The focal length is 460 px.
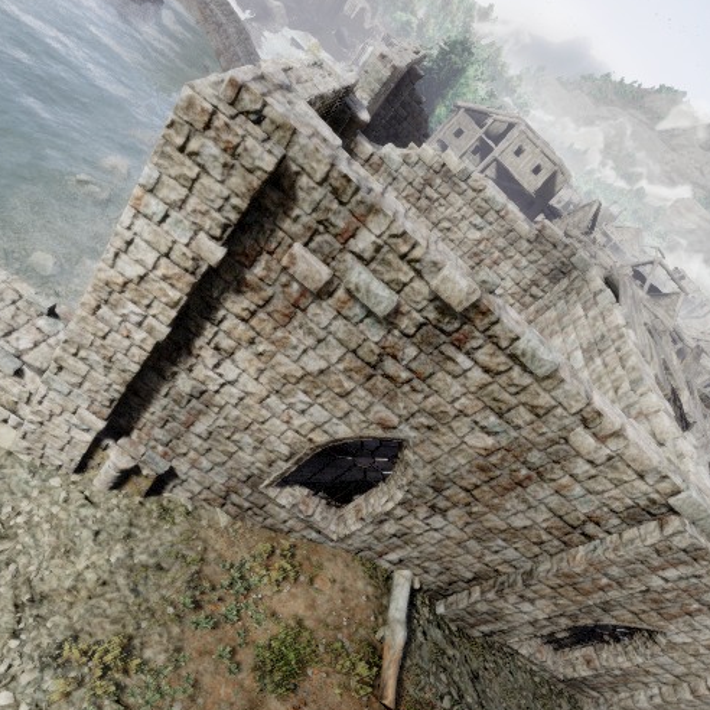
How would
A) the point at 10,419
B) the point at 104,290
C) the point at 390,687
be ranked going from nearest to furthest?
1. the point at 104,290
2. the point at 390,687
3. the point at 10,419

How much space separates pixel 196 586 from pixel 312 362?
5.16m

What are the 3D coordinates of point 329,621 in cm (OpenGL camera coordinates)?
(-48, -521, -872)

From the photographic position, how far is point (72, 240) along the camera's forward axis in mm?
17033

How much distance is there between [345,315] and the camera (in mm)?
6945

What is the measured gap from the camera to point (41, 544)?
340 inches

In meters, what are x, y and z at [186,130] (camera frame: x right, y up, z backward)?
(-2.01, 2.67, -5.74)

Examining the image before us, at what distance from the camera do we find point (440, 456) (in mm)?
8052

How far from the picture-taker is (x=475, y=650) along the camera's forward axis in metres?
10.5

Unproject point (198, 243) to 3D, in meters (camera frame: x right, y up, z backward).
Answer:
(-2.14, 1.52, -6.47)

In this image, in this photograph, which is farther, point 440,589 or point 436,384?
point 440,589

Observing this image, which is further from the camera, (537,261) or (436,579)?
(537,261)

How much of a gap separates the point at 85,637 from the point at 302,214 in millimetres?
7838

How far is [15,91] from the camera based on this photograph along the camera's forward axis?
72.6 ft

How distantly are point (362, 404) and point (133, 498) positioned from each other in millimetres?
5935

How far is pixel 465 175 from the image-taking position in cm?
1450

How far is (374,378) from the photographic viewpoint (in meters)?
7.50

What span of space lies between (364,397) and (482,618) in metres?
6.46

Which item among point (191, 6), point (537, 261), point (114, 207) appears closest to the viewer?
point (537, 261)

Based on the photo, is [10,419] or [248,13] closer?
[10,419]

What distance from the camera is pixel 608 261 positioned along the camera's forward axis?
46.0 metres

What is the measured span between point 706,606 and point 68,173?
2516 cm

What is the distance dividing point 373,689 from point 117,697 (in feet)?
14.0
